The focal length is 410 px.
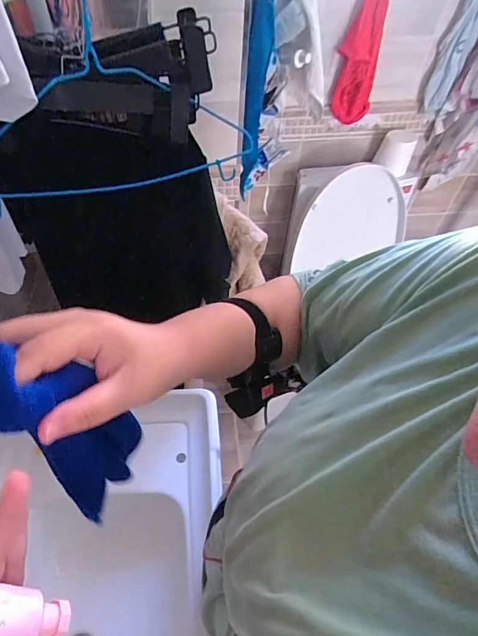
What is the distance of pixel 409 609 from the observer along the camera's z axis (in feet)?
0.703

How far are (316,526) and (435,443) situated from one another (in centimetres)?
9.7

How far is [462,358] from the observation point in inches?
10.38

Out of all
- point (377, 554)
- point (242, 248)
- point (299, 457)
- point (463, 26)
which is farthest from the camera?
point (463, 26)

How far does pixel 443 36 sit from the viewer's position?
1.283 metres

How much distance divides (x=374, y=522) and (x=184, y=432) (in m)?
0.568

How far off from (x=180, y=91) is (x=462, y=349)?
0.425 metres

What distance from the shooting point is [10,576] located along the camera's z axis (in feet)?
0.653

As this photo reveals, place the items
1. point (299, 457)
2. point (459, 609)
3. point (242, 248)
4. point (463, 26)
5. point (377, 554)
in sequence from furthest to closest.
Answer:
point (463, 26) → point (242, 248) → point (299, 457) → point (377, 554) → point (459, 609)

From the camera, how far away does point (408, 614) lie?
21.3cm

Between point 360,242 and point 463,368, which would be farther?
point 360,242

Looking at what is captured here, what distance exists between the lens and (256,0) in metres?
0.866

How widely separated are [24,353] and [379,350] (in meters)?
0.248

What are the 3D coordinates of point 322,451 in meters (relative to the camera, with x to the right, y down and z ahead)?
(0.060, 0.101, 0.297)

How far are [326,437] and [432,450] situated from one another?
0.250 feet

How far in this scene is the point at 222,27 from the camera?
0.850 meters

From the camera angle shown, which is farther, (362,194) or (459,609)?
(362,194)

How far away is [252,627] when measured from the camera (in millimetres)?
263

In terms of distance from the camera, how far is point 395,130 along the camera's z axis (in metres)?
1.473

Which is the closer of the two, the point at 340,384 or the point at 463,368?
the point at 463,368

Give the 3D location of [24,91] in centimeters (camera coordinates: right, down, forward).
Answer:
(-20.3, -20.7, 39.2)

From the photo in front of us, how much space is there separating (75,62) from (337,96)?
1020mm

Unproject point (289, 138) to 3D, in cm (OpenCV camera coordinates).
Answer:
(15.1, -55.7, 141.9)
